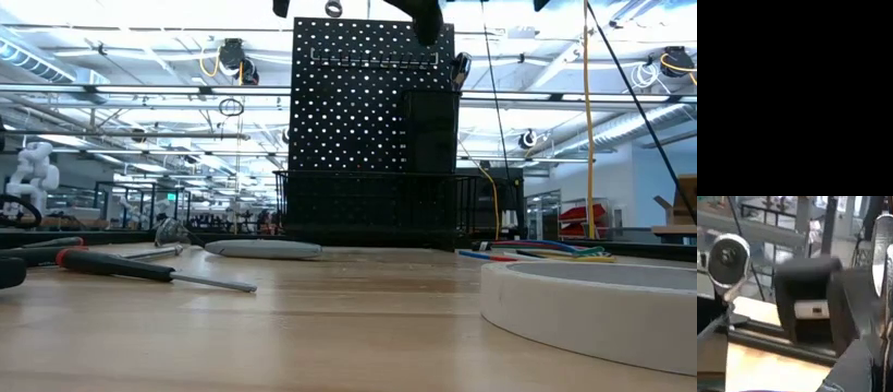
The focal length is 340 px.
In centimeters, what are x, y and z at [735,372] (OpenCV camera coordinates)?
(-10.6, 14.3, 63.3)

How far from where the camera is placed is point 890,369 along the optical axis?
82 mm

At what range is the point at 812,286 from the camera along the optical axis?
206 mm

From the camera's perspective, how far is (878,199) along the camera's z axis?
3.531 ft

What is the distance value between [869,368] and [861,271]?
10.8 centimetres

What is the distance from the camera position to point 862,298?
0.17m

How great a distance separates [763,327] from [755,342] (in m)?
0.05

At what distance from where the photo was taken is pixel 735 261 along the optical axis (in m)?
0.31

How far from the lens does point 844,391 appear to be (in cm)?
6.9

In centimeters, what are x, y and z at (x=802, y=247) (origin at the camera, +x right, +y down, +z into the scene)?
(5.6, -30.5, 222.8)

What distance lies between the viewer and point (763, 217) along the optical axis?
9.002ft

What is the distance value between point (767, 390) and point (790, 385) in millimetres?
43

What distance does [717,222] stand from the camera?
242.1 cm

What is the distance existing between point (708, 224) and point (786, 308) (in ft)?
7.74

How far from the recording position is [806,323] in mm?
221

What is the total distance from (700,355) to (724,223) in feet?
7.25

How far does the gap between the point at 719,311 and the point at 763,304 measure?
0.53 meters

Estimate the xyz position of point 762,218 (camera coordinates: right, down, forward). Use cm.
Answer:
(-24.4, -60.7, 278.0)
